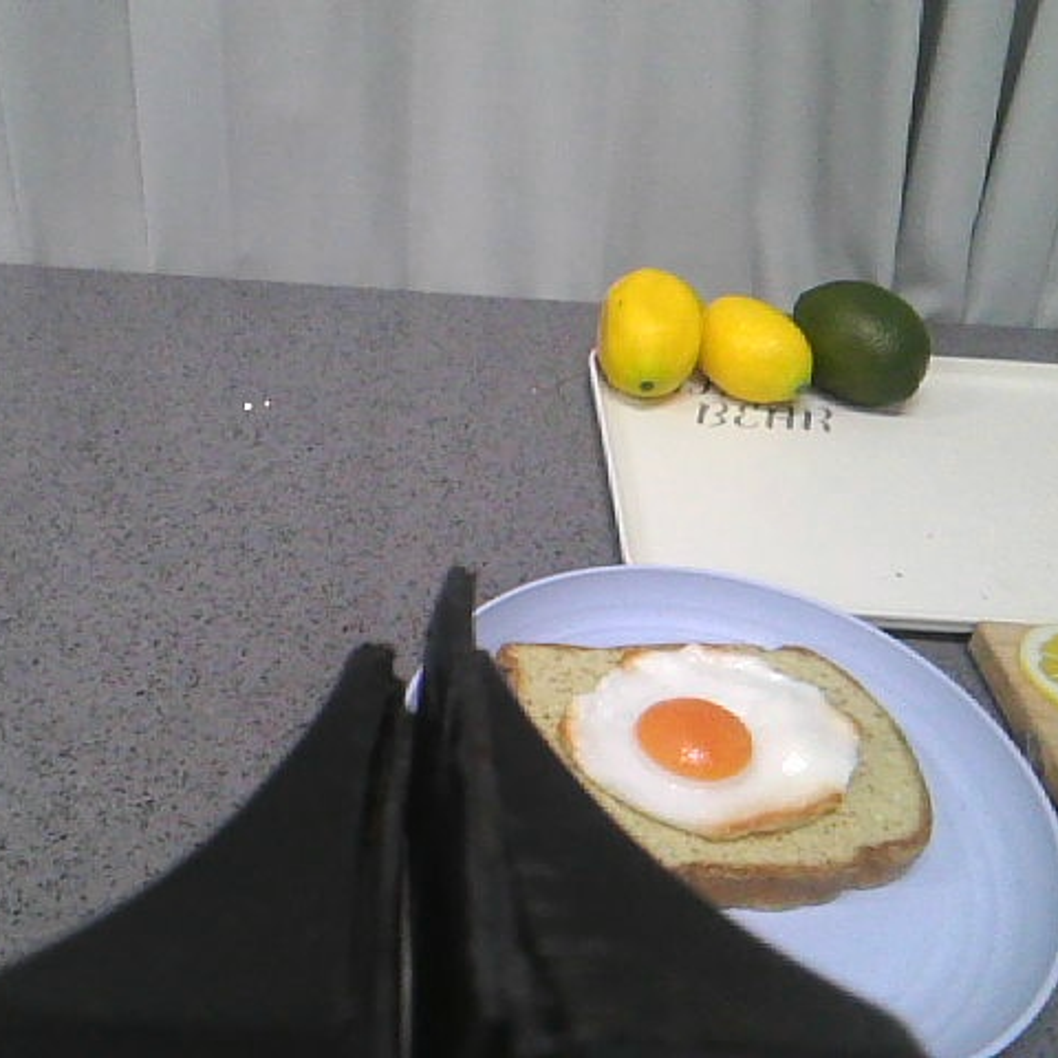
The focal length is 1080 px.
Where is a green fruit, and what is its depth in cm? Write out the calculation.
Pixel: (862, 329)
Opposite edges: (848, 281), (883, 404)
Apparent size = √((883 − 848)² + (404 − 281)²) = 128 px
Actual size ≈ 7.6 cm
Distance from the camera = focal length × actual size / apparent size = 1080 × 7.6 / 128 = 64.1 cm
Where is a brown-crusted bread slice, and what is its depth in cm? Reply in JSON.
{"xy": [862, 843], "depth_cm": 36.4}
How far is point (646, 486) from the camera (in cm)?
57.7
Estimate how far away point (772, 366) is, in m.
0.63
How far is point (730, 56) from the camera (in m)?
0.68
